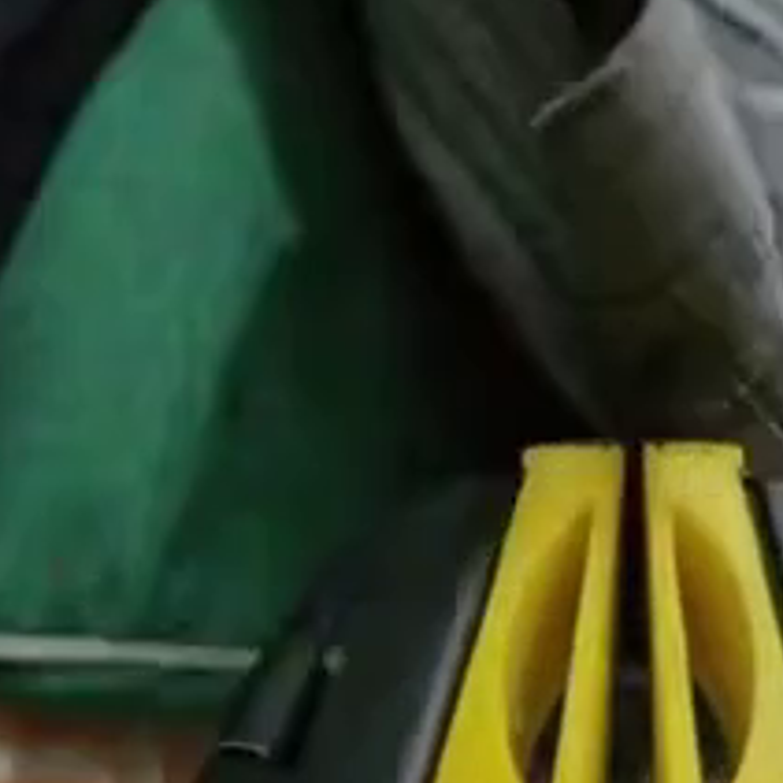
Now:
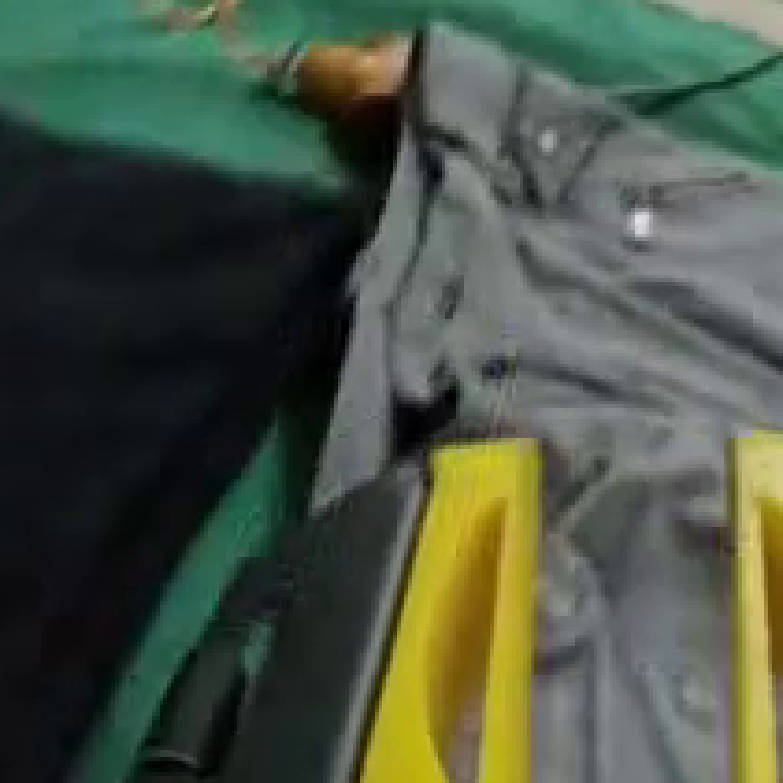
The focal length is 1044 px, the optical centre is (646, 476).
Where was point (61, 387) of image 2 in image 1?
out of view
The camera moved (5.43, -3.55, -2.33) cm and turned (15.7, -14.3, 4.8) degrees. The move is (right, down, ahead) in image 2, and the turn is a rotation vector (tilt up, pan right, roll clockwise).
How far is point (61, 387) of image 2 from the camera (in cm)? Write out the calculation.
Same point in image 1: out of view, so can't triangulate
Depth ~ 25.7 cm
